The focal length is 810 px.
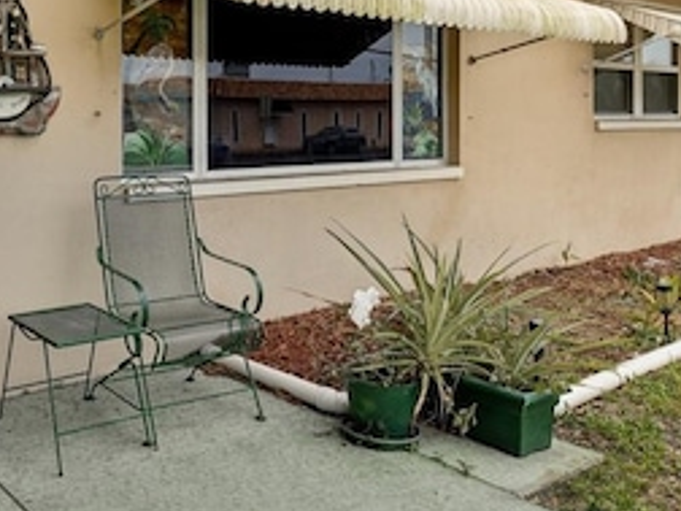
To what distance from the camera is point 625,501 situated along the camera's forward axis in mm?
3732

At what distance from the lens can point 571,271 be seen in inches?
329

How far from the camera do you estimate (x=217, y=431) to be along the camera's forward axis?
410cm

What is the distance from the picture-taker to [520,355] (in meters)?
4.32

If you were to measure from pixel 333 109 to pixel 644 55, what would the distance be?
202 inches

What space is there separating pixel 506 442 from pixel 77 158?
8.76ft

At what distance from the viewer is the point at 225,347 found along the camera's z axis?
4234 mm

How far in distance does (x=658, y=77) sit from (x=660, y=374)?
19.1ft

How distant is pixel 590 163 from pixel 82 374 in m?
5.93

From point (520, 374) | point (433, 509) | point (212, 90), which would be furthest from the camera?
point (212, 90)

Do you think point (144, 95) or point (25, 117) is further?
point (144, 95)

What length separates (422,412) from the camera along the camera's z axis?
4.45 metres

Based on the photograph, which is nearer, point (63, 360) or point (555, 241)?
point (63, 360)

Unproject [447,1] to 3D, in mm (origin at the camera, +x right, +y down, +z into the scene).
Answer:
(617, -1578, 5218)

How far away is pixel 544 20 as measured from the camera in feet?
19.8

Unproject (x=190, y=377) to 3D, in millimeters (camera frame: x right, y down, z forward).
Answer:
(-919, 735, 4872)

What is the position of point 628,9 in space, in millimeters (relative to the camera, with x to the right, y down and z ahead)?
(2681, -2423, 8664)

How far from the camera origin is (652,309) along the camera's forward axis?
22.4 feet

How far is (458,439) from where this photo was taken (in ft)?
14.1

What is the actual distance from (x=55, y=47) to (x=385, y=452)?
9.02 ft

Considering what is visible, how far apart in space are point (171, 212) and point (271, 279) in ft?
3.61

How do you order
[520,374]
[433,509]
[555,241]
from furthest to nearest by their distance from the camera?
[555,241] → [520,374] → [433,509]
